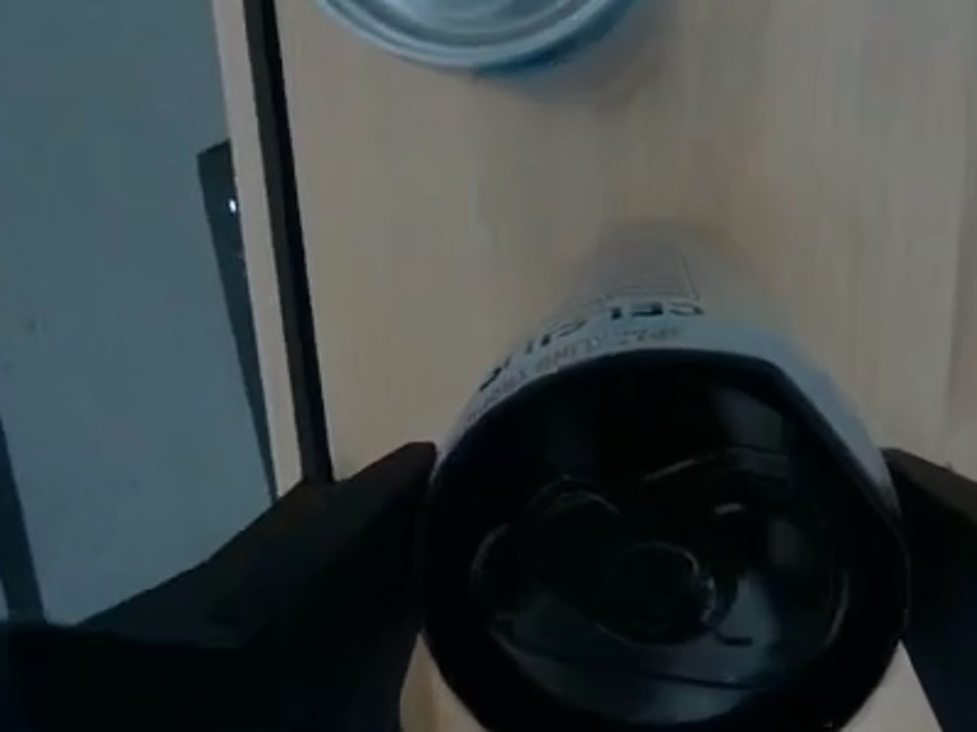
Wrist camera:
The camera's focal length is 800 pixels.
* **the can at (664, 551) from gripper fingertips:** 2.4 centimetres.
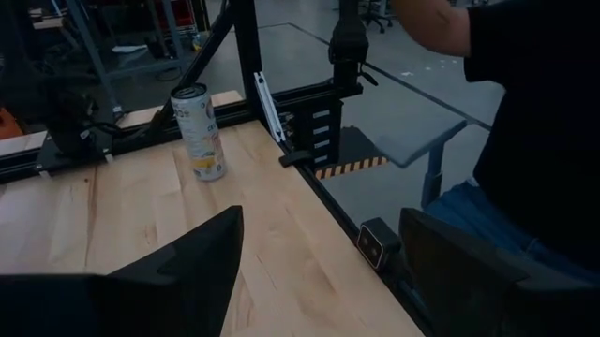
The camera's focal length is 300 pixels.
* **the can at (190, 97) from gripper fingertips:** 38.8 centimetres.
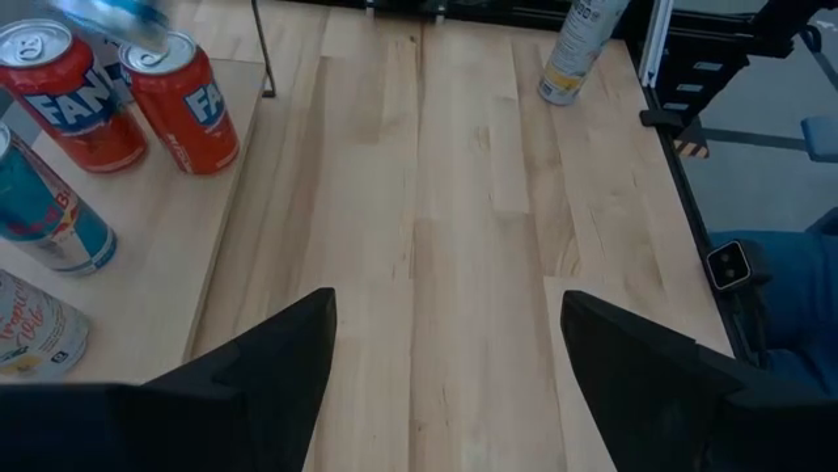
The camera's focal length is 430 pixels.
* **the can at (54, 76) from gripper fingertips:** 38.0 centimetres.
